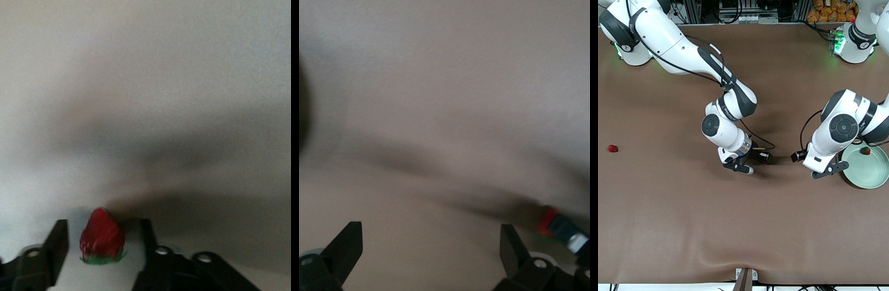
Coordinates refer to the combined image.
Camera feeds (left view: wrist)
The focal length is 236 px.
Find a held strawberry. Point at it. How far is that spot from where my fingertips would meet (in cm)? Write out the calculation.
Where the fingertips would meet: at (103, 231), depth ≈ 16.4 cm
Held strawberry: at (102, 239), depth ≈ 15.5 cm
Ahead = object depth − fingertip depth = 15.5 − 16.4 = -0.9 cm
Right of the fingertips ≈ 0.0 cm
Down from the fingertips ≈ 0.2 cm
Straight-line distance = √(ahead² + right² + down²) = √((-0.9)² + 0.0² + 0.2²) = 0.9 cm
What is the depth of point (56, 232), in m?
0.142
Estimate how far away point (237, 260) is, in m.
0.134
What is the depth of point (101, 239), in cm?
15.5
